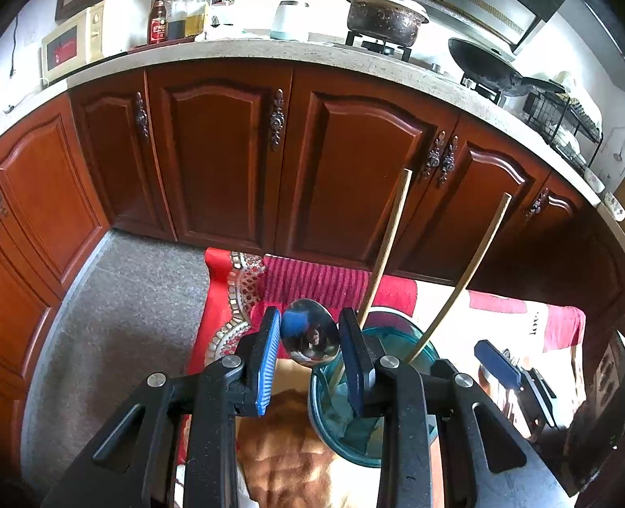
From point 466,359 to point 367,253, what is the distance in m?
0.574

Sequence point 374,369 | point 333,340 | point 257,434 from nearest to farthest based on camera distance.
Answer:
point 374,369
point 333,340
point 257,434

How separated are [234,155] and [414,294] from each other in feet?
1.834

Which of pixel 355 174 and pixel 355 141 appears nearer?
pixel 355 141

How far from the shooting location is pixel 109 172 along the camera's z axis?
654 millimetres

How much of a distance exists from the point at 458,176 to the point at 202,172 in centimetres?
72.9

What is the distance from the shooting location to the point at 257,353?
0.268 feet

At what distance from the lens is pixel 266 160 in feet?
2.044

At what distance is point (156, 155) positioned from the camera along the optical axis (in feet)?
2.002

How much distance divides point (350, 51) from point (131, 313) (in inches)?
41.43

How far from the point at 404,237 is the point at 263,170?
47.9cm

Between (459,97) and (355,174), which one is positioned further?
(355,174)

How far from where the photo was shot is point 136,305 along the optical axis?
76.7 centimetres

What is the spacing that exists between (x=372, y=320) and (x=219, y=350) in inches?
7.61

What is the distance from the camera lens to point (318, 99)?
49.0cm

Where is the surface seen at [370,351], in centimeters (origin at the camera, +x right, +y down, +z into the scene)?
(2.1, 3.5, 8.5)

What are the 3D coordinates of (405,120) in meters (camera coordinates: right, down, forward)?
(0.219, -0.313, 0.502)

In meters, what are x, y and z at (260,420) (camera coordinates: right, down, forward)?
(-0.056, 0.179, 0.223)

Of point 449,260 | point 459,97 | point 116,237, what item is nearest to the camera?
point 459,97

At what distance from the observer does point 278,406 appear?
23.9 centimetres

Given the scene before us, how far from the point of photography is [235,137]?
57.6 cm

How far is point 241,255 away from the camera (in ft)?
1.004
